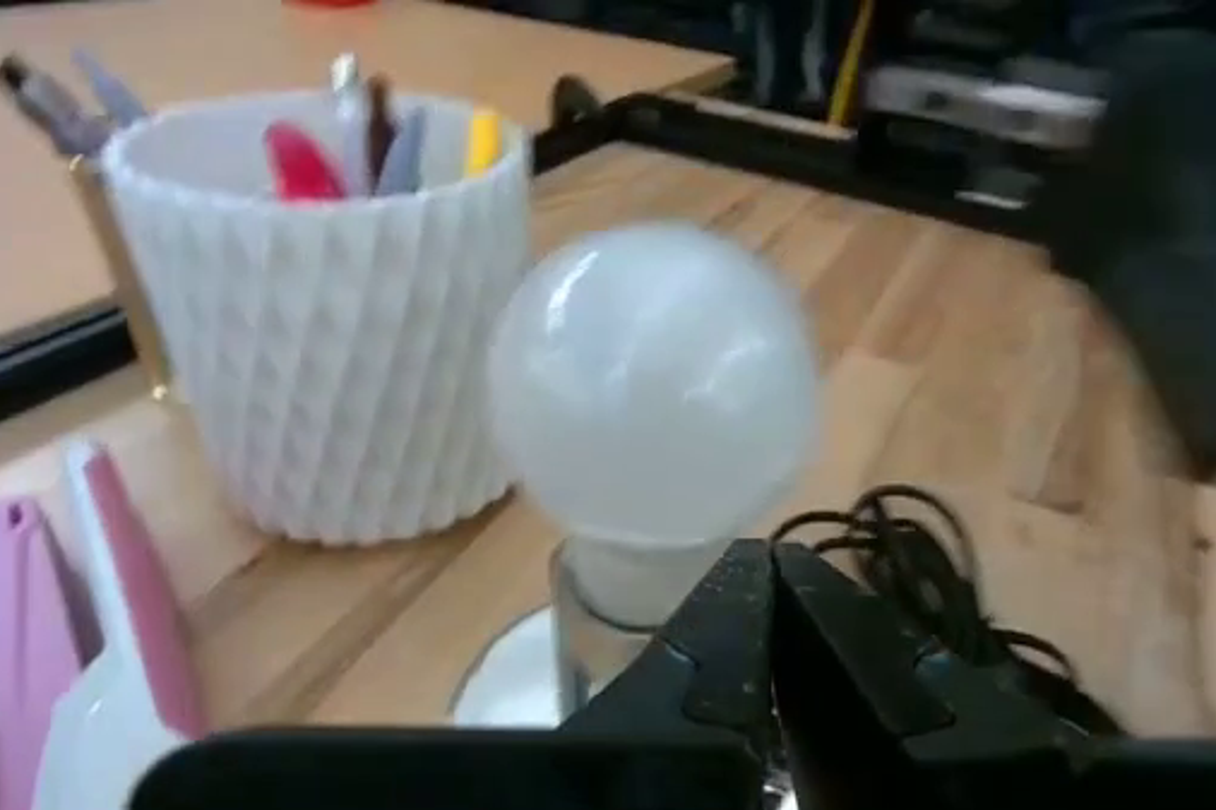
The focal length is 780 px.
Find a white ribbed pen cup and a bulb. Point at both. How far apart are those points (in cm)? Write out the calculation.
White ribbed pen cup: at (325, 299), depth ~ 20.7 cm
Bulb: at (652, 359), depth ~ 11.5 cm
Gap across the image ~ 9.4 cm
Depth gap = 20.7 - 11.5 = 9.2 cm
Straight-line distance = sqrt(gap across the image**2 + depth gap**2) = sqrt(9.4**2 + 9.2**2) = 13.2 cm
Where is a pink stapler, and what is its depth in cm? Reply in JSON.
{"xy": [44, 664], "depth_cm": 18.8}
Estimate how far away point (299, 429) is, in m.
0.230
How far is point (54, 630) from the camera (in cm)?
19.6
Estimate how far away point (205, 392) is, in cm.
23.1
